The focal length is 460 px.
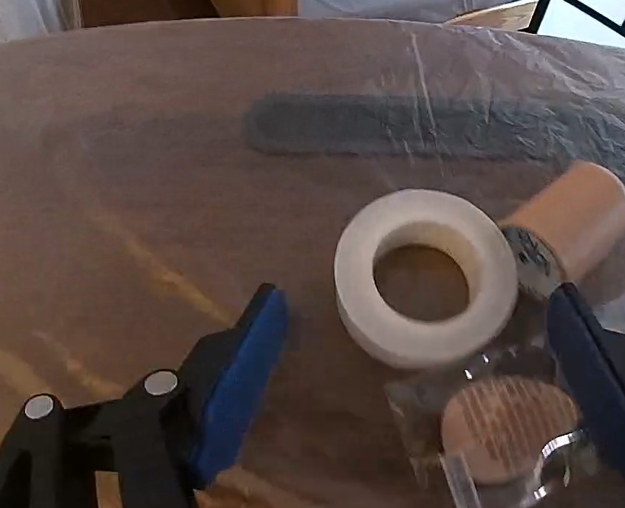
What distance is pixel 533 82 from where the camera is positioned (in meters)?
0.168

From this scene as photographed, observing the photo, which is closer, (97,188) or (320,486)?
(320,486)

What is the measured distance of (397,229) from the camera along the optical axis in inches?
4.87

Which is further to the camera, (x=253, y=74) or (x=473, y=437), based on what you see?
(x=253, y=74)

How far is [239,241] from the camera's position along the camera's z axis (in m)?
0.140

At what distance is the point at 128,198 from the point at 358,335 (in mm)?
90

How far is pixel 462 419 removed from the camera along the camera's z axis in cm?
11.3

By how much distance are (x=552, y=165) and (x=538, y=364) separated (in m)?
0.076

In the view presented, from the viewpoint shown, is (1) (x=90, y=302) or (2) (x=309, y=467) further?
(1) (x=90, y=302)

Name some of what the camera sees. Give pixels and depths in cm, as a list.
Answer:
- tan cylinder (575, 223): 11.1 cm
- plastic-covered table (50, 219): 14.5 cm
- dark grey strip (419, 134): 15.6 cm
- white tape roll (423, 278): 13.2 cm

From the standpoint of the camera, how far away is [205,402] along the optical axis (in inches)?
3.17

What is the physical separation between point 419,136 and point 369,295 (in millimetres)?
70

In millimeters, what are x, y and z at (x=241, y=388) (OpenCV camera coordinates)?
(-16, 28, 92)

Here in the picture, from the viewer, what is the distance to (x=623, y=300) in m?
0.124

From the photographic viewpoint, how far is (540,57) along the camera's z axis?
175mm

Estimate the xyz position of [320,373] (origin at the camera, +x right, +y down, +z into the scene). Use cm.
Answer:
(0.1, 3.3, 12.2)

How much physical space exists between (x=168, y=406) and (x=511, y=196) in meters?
0.124

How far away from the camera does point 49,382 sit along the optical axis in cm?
12.1
